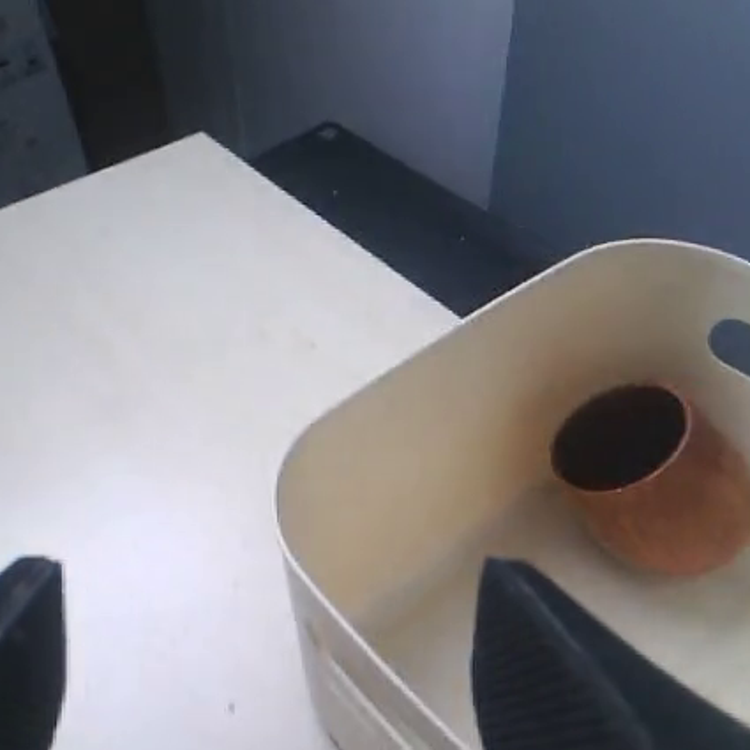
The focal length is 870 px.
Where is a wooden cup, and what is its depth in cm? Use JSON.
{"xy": [660, 489], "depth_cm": 39.2}
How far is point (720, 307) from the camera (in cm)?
39.1
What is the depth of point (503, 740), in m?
0.108
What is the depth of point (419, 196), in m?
1.022
